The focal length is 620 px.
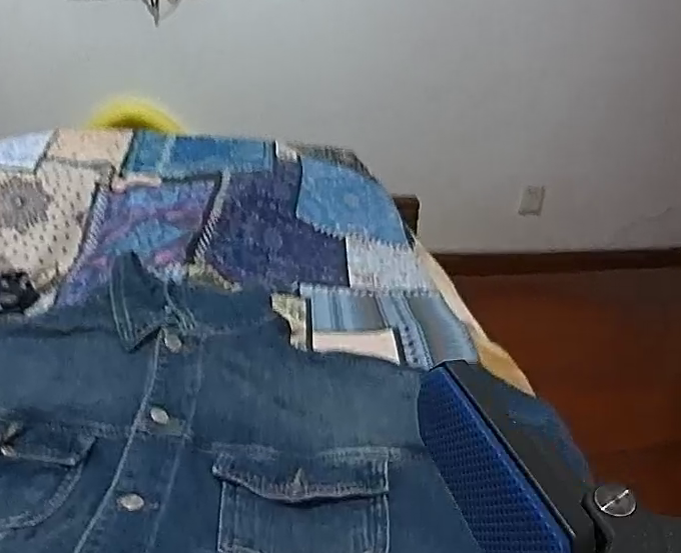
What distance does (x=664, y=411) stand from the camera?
55.52 inches

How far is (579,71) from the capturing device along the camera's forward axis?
1.776 meters

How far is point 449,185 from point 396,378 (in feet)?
4.572

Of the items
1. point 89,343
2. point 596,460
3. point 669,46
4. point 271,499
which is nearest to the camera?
point 271,499

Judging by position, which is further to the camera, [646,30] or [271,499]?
[646,30]

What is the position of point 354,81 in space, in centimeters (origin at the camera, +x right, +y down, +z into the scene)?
(5.3, -54.4, 169.9)

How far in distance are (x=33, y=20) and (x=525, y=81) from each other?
1.468 m

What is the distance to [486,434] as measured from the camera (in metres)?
0.104

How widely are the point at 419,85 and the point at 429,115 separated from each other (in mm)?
94

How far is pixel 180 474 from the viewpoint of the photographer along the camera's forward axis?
0.427 metres

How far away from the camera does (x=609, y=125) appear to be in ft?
6.140

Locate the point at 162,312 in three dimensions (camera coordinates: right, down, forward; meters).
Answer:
(-0.172, 0.037, 0.587)

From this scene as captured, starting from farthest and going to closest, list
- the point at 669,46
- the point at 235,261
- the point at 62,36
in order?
1. the point at 669,46
2. the point at 62,36
3. the point at 235,261

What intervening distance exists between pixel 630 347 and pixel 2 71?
2009 mm

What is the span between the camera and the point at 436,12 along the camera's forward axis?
1.638 meters

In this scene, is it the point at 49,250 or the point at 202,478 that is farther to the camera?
the point at 49,250

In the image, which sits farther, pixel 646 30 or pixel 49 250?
pixel 646 30

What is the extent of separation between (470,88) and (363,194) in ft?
2.927

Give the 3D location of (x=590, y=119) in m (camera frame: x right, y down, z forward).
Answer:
(0.837, -0.462, 1.853)

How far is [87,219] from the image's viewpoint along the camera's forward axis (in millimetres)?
847

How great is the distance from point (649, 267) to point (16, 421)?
2.215 meters

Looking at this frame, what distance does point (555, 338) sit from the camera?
1.705m

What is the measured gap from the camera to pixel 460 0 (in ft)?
5.351
